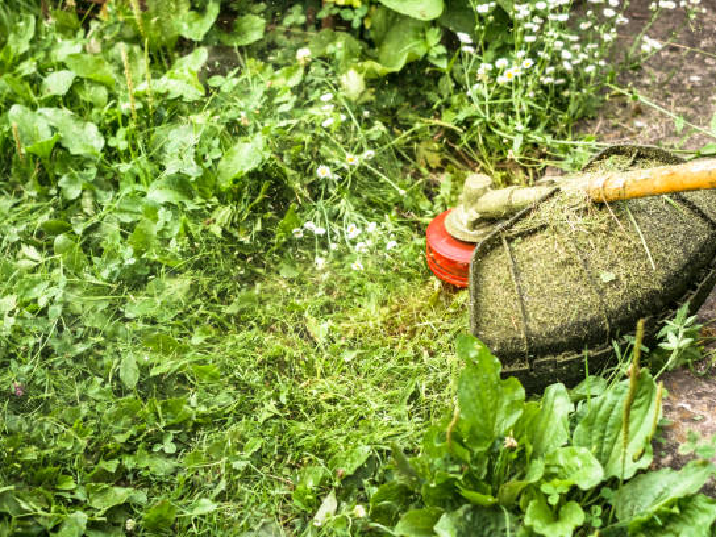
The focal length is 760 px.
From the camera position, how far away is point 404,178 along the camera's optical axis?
10.3 feet

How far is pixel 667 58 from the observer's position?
3.26 metres

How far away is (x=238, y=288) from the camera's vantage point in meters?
2.71

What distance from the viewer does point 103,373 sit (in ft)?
7.85

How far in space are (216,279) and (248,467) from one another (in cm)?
74

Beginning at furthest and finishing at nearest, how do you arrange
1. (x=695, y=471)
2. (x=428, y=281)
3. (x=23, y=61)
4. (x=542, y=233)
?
1. (x=23, y=61)
2. (x=428, y=281)
3. (x=542, y=233)
4. (x=695, y=471)

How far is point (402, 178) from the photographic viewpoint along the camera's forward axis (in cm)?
313

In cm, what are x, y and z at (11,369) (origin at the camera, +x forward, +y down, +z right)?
(234, 31, -108)

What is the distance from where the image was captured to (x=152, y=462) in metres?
2.18

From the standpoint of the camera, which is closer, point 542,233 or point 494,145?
point 542,233

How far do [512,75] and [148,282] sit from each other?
62.2 inches

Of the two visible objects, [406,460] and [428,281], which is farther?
[428,281]

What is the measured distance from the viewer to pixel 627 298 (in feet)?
7.05

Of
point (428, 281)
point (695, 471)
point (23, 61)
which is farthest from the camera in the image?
point (23, 61)

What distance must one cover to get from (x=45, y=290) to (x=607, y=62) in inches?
96.7

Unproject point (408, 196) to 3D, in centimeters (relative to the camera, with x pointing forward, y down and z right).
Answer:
(299, -28, 20)

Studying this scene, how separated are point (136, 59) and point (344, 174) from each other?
3.43 feet

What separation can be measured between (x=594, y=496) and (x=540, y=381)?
369mm

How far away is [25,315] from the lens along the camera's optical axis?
246cm

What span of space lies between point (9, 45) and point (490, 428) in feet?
8.64

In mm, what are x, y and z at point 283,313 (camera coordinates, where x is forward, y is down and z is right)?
(2651, 159, -260)

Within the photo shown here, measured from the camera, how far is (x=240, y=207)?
2.80 meters

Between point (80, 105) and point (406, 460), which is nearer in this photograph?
point (406, 460)
